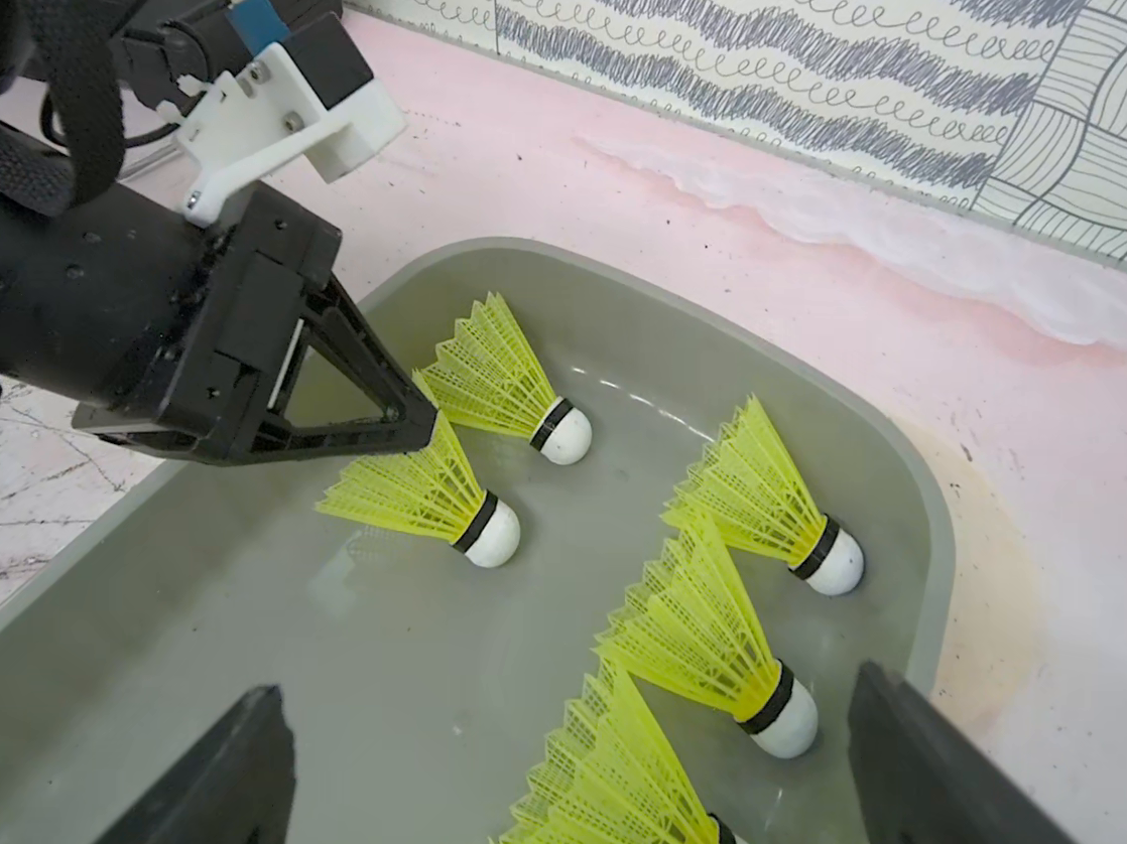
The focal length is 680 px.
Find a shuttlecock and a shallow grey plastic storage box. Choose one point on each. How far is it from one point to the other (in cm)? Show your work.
Shuttlecock: pixel (485, 376), depth ≈ 30.5 cm
Shallow grey plastic storage box: pixel (216, 589), depth ≈ 27.7 cm
Gap in the image plane ≈ 13.4 cm
Depth gap = 30.5 - 27.7 = 2.8 cm
Distance = √(gap in the image plane² + depth gap²) = √(13.4² + 2.8²) = 13.7 cm
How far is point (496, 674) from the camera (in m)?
0.264
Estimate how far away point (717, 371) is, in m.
0.314
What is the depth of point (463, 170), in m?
0.481
